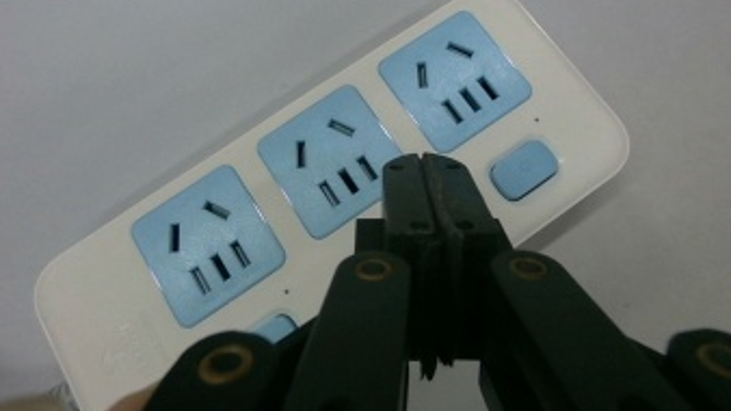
Q: If the small blue button near [524, 169] slid steadily rightward across the picture while the power strip stayed put, would their side-to-side gap shrink at first?
1. no
2. yes
A: 1
Q: If the two objects switched spots, which would shift left in the camera's view, the power strip or the small blue button near [524, 169]?
1. the power strip
2. the small blue button
A: 2
